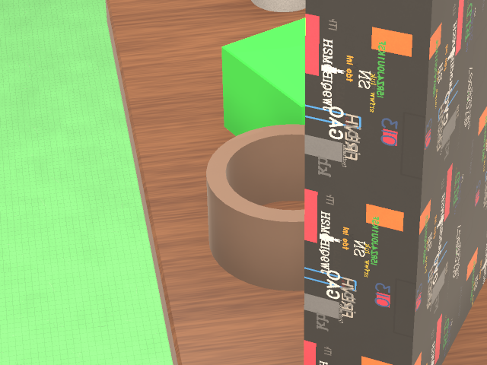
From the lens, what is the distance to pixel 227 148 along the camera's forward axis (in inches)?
35.65

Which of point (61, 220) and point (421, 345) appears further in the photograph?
point (61, 220)

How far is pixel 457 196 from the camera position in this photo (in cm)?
76.5

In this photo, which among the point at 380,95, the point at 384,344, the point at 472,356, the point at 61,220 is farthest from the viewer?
the point at 61,220

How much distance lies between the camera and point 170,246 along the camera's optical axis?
909 millimetres

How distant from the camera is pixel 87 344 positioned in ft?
5.899

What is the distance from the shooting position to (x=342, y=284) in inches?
29.35

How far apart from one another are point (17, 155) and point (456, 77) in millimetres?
1471

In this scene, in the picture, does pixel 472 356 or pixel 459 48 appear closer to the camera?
pixel 459 48

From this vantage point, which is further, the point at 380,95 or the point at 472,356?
the point at 472,356

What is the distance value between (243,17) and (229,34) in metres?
0.026

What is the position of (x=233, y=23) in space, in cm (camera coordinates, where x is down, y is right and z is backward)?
(-11.5, -0.7, -112.5)

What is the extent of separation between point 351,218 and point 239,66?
10.48 inches

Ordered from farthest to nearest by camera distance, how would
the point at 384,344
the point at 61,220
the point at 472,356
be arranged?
the point at 61,220 > the point at 472,356 > the point at 384,344

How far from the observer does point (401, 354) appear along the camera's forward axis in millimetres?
754

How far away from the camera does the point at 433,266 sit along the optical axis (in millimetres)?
750

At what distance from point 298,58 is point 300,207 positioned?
9.5 centimetres

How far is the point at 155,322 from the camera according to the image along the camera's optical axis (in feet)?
5.998

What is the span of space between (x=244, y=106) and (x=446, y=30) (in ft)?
1.046

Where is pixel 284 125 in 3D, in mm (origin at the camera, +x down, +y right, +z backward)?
(-34, 24, -924)

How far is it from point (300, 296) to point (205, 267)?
61 mm

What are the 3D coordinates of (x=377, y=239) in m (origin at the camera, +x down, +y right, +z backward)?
(0.026, 0.062, -0.721)

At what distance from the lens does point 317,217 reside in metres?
0.729
